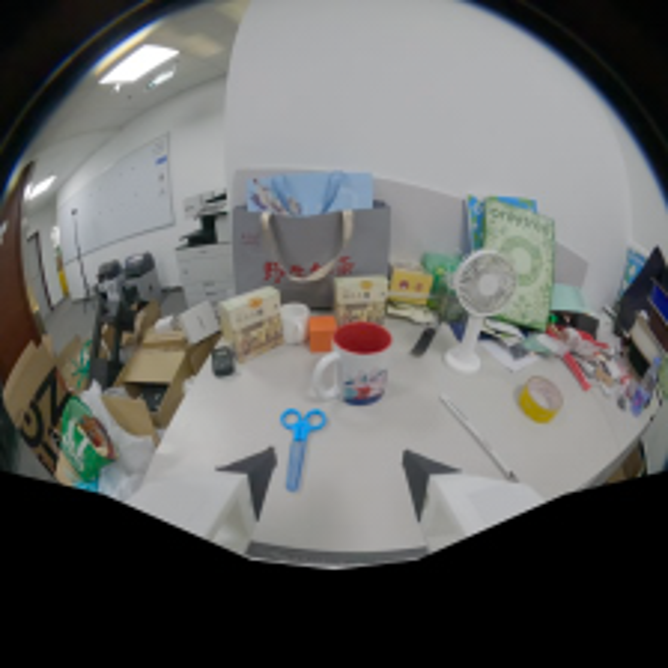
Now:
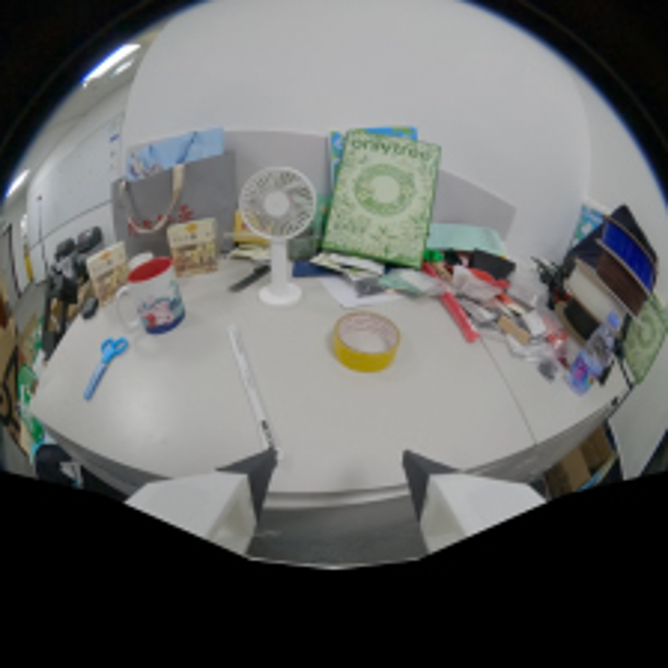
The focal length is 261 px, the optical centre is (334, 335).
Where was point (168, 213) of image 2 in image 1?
[332, 263]
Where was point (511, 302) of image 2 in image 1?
[599, 354]
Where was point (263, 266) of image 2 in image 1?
[429, 329]
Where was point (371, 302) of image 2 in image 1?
[524, 364]
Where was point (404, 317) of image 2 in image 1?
[548, 376]
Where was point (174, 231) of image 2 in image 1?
[345, 286]
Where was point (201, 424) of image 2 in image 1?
hidden
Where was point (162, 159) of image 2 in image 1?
[300, 196]
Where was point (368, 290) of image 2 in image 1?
[520, 354]
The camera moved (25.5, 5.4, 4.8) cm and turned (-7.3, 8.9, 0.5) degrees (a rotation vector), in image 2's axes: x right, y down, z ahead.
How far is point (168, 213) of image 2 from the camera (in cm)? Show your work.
Same point in image 1: (332, 263)
Lens distortion: too large to triangulate
Depth by eye ≈ 40.3 cm
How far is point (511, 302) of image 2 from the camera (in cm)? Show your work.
Same point in image 1: (599, 354)
Lens distortion: too large to triangulate
Depth by eye ≈ 43.8 cm
